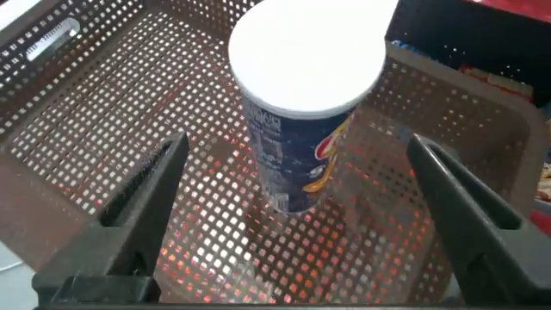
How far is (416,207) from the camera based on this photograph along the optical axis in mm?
311

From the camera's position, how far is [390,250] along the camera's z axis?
0.297m

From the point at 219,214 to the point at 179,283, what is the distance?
0.081 metres

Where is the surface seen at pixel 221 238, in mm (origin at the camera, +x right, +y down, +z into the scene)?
(-58, 88, 309)

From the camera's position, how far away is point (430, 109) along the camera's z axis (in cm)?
30.7

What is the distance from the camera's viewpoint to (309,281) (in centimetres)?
29.2

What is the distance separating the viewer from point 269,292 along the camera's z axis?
0.952 ft

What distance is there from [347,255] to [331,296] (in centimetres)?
4.5

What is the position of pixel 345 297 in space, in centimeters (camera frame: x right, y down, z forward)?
(7.2, 14.1, 28.4)

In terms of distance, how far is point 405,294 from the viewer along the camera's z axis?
0.912ft

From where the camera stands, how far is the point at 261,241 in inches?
12.14

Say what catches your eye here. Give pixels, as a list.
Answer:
- can (300, 112)

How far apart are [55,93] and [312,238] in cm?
38.2

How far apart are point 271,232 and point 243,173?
0.250ft

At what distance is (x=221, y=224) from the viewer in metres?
0.315
